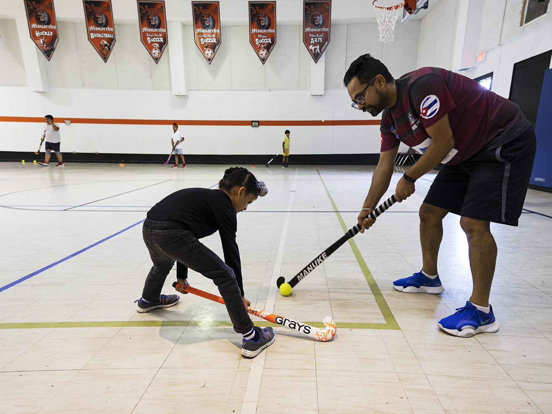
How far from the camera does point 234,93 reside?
14.4 meters

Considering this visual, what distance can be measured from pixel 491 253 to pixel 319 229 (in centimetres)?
249

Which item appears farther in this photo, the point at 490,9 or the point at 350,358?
the point at 490,9

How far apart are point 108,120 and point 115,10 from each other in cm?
464

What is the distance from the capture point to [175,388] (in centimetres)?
146

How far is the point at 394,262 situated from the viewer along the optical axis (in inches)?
120

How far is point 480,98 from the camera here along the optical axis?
1.79m

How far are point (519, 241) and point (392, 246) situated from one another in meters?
1.54

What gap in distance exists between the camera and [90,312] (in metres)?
2.16

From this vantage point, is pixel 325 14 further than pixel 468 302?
Yes

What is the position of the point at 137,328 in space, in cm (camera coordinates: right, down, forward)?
(-89, 78, 198)

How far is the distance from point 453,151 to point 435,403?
1406mm

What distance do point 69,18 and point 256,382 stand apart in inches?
681

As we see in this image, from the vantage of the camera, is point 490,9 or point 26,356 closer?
point 26,356

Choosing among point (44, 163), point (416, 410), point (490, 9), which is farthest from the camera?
point (44, 163)

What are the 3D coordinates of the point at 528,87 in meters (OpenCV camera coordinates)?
(6.34, -3.01, 7.34)

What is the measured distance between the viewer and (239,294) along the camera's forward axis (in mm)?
1723

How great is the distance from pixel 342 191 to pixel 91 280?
5861mm

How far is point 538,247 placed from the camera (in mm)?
3265

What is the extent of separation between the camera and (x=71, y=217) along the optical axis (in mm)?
4818

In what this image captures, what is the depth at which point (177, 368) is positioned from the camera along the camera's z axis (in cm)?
160

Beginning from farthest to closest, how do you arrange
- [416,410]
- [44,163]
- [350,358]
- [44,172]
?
1. [44,163]
2. [44,172]
3. [350,358]
4. [416,410]

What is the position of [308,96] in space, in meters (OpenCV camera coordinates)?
(1.54, -5.21, 14.20)
